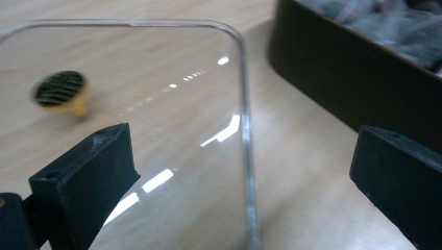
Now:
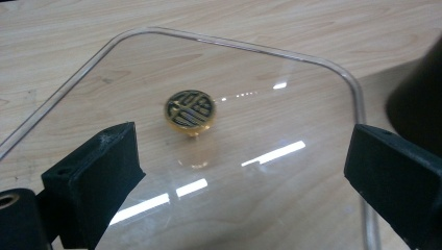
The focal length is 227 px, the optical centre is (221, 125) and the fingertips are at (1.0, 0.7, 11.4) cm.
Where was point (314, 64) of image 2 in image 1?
[204, 26]
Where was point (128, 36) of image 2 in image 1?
[10, 35]
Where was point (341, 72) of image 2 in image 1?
[228, 29]
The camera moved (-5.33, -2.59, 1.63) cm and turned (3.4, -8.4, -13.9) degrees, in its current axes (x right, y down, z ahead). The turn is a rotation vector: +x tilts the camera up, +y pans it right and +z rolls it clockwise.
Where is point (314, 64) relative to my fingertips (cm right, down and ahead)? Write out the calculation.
Match in image 1: (204, 26)
Lens distortion: small
With the camera's turn undone = (204, 26) rotated by (-3.4, 8.4, 13.9) degrees = (259, 44)
Disparity in x = 259 − 314 = -55 px
Pixels from centre = 259 − 221 = 38 px
Depth = (focal length × move right − pixels from centre × move ahead) / disparity = (227 × (-5.33) − 38 × 1.63) / (-55) = (-1209.91 − 61.94) / (-55) = -1271.85 / (-55) = 23.1 cm
Right of the camera = (x − centre x) × depth / focal length = (314 − 221) × 23.1 / 227 = 9.5 cm
Down from the camera = (y − centre y) × depth / focal length = (64 − 125) × 23.1 / 227 = -6.2 cm
Offset = (right, down, depth) − fingertips = (9.5, -6.2, 23.1) − (1.0, 0.7, 11.4) = (8.5, -6.9, 11.7) cm
Would the fingertips close on that exact spot? no
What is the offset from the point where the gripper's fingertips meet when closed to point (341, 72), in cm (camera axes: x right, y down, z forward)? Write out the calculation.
Match in image 1: (228, 29)
Lens distortion: small
With the camera's turn undone = (228, 29) rotated by (-3.4, 8.4, 13.9) degrees = (282, 51)
Disparity in x = 282 − 341 = -59 px
Pixels from centre = 282 − 221 = 61 px
Depth = (focal length × move right − pixels from centre × move ahead) / disparity = (227 × (-5.33) − 61 × 1.63) / (-59) = (-1209.91 − 99.43) / (-59) = -1309.34 / (-59) = 22.2 cm
Right of the camera ≈ 11.9 cm
Down from the camera ≈ -5.2 cm
Offset = (right, down, depth) − fingertips = (11.9, -5.2, 22.2) − (1.0, 0.7, 11.4) = (10.9, -5.9, 10.8) cm
Would the fingertips close on that exact spot? no
